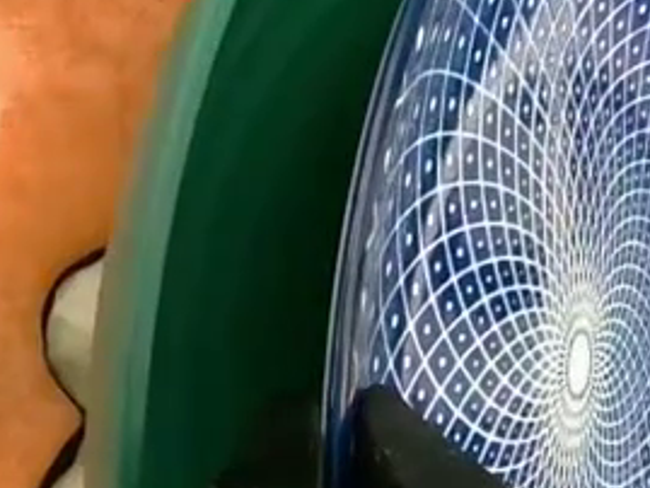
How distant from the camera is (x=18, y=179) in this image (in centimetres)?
14.7

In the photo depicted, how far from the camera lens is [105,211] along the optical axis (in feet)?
0.51

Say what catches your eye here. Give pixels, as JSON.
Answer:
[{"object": "green wall", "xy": [211, 308]}]

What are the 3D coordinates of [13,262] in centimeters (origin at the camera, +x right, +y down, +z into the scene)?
(-6.1, 0.3, 14.6)

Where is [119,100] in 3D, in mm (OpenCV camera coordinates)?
(-42, -29, 157)

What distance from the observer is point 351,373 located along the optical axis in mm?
93

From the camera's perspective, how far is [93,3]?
151mm

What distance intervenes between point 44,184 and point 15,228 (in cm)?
1.0

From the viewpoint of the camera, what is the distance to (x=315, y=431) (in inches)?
3.43

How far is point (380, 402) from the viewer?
0.321 ft

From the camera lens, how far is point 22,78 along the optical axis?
146 millimetres

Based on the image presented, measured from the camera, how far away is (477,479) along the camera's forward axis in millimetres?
76
